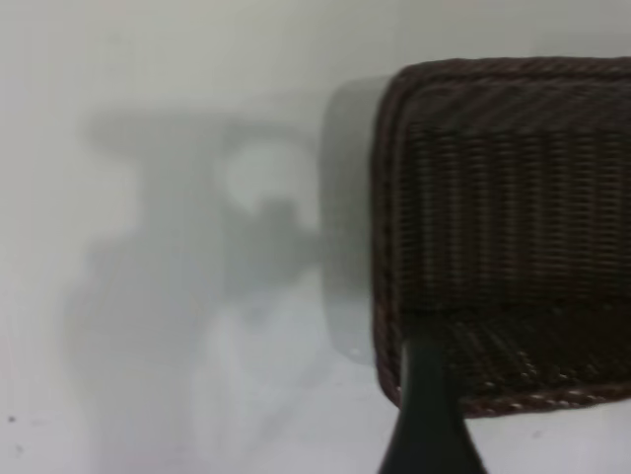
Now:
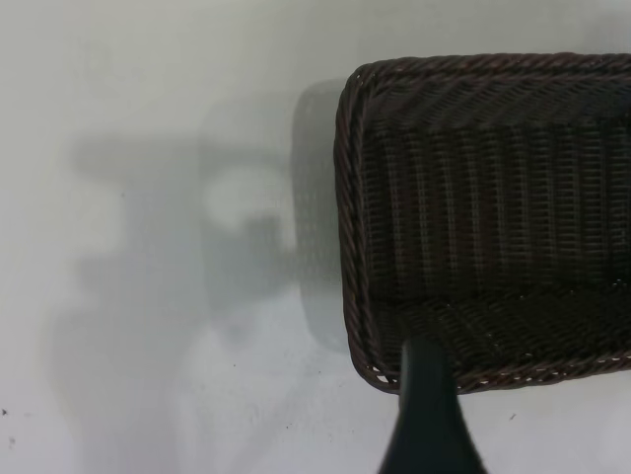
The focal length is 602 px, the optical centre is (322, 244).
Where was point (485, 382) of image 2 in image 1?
[517, 405]
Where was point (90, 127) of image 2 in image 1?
[111, 119]
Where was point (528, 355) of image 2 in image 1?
[563, 376]
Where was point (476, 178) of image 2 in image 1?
[513, 185]
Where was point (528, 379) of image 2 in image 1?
[564, 403]
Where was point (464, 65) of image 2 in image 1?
[516, 69]
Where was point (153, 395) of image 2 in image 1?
[168, 399]
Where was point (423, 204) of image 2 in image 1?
[456, 211]
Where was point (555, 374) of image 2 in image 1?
[592, 398]
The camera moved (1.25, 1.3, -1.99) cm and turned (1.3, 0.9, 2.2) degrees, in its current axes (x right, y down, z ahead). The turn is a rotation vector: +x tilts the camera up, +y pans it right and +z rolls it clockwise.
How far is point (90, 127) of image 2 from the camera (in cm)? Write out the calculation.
Match in image 1: (111, 119)
Lens distortion: small
Without the rotation = (111, 119) rotated by (-1.3, -0.9, -2.2) degrees = (97, 141)
Shift in y = 141 - 127 = 14 px
Pixels from centre = 141 - 244 = -103 px
Depth = (focal length * move down - pixels from centre * move ahead) / shift = (602 * 1.3 - (-103) * (-1.99)) / 14 = (782.6 - 204.97) / 14 = 577.63 / 14 = 41.3 cm
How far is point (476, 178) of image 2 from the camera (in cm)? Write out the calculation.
Match in image 1: (513, 185)
Lens distortion: small
Without the rotation = (513, 185) rotated by (-1.3, -0.9, -2.2) degrees = (500, 192)
Shift in x = 500 - 476 = 24 px
Pixels from centre = 500 - 322 = 178 px
Depth = (focal length * move right - pixels from centre * move ahead) / shift = (602 * 1.25 - 178 * (-1.99)) / 24 = (752.5 - (-354.22)) / 24 = 1106.72 / 24 = 46.1 cm
